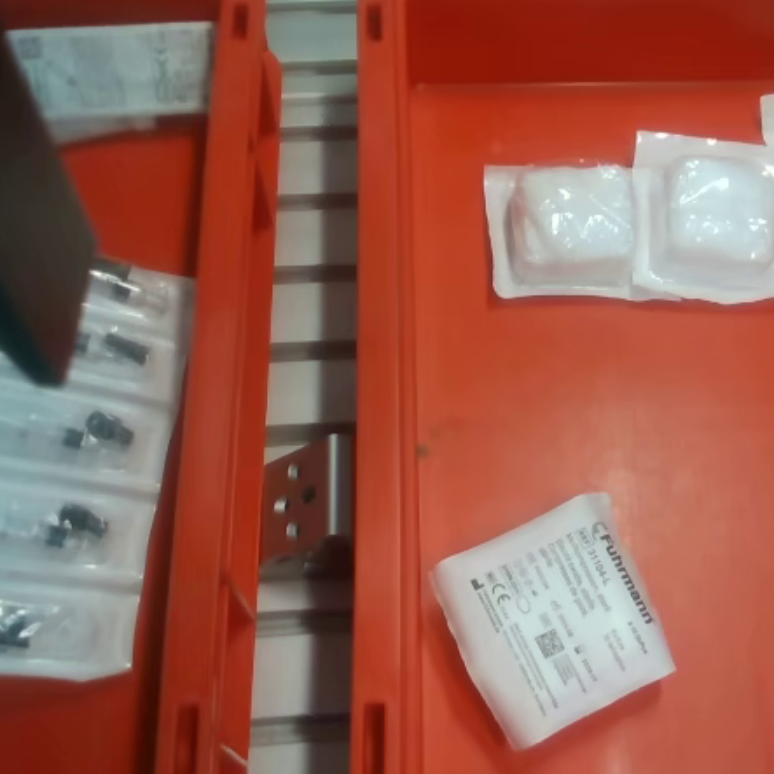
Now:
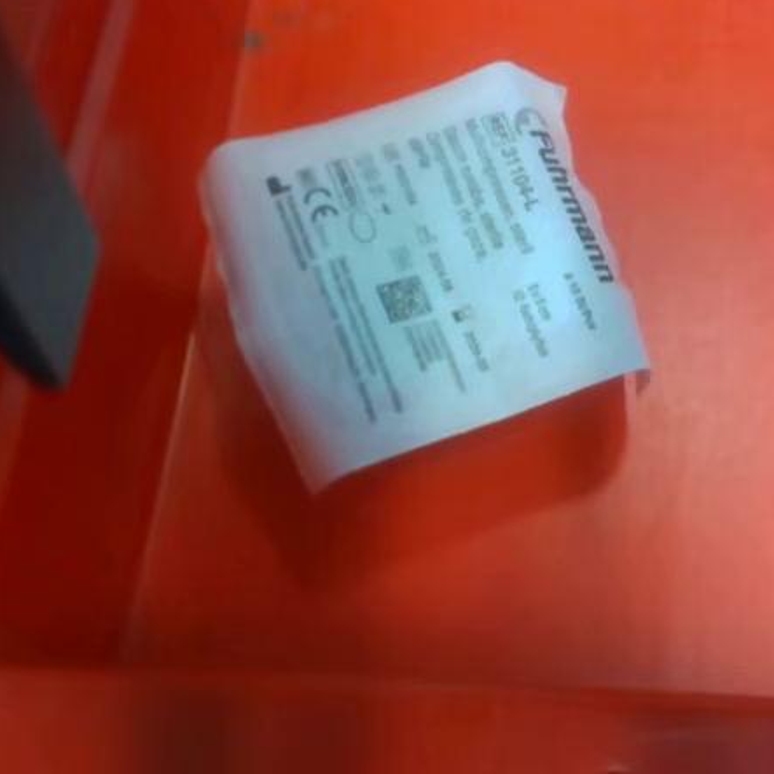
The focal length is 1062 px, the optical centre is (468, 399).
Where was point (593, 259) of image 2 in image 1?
[640, 610]
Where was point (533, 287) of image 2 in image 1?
[613, 631]
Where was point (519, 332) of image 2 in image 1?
[609, 658]
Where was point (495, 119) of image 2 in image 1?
[581, 532]
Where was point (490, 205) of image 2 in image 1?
[585, 584]
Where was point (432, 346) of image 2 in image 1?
[567, 670]
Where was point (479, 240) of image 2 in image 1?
[582, 605]
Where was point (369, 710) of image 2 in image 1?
out of view
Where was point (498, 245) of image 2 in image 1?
[592, 607]
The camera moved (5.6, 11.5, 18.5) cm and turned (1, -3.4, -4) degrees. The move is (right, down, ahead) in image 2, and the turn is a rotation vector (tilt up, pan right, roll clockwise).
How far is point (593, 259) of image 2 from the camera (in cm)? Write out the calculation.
In image 1: (640, 610)
Lens distortion: small
With the camera's turn undone = (640, 610) rotated by (-1, 3.4, 4) degrees = (690, 646)
Disparity in y = 646 - 259 = 387 px
Pixels from centre = 646 - 399 = 247 px
Depth = (focal length * move down - pixels from centre * move ahead) / disparity = (1062 * 11.5 - 247 * 18.5) / 387 = (12213 - 4569.5) / 387 = 7643.5 / 387 = 19.8 cm
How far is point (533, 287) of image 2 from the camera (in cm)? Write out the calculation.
In image 1: (613, 631)
Lens distortion: small
With the camera's turn undone = (613, 631) rotated by (-1, 3.4, 4) degrees = (661, 665)
Disparity in y = 665 - 287 = 378 px
Pixels from centre = 665 - 399 = 266 px
Depth = (focal length * move down - pixels from centre * move ahead) / disparity = (1062 * 11.5 - 266 * 18.5) / 378 = (12213 - 4921) / 378 = 7292 / 378 = 19.3 cm
